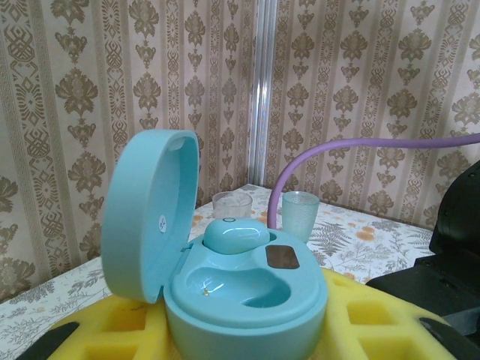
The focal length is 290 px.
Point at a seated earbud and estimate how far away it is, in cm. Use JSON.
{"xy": [229, 235], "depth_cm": 8.5}
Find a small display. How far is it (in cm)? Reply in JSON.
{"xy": [280, 255], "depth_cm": 8.1}
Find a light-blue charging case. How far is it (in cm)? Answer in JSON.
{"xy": [215, 313], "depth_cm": 5.6}
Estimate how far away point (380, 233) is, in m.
0.69
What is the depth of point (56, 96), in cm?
44.5
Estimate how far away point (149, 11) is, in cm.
54.7
